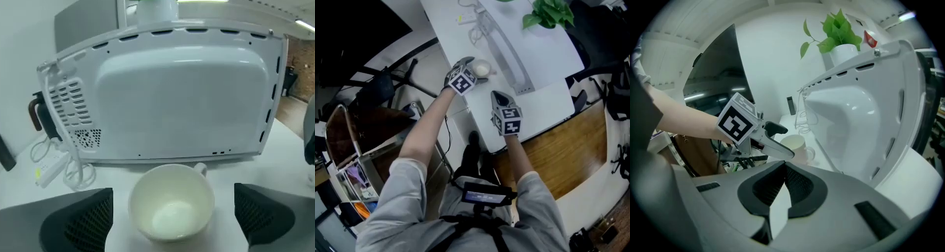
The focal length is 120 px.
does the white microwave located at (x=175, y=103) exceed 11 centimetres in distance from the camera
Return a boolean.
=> true
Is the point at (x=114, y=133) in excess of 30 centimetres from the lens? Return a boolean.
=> false
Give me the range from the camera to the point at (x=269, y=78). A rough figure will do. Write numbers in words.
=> twelve centimetres
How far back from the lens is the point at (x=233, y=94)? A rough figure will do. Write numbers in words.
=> thirteen centimetres
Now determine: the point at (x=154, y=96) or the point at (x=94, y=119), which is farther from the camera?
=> the point at (x=94, y=119)
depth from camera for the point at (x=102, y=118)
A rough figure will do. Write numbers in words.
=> eighteen centimetres
